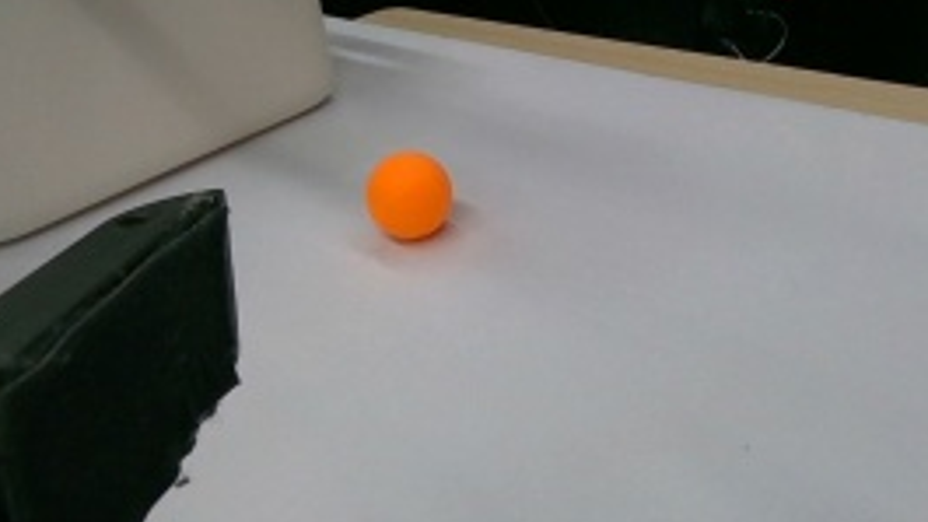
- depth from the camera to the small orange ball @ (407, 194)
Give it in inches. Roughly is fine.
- 13 inches
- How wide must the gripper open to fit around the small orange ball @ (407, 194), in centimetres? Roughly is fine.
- 4 centimetres
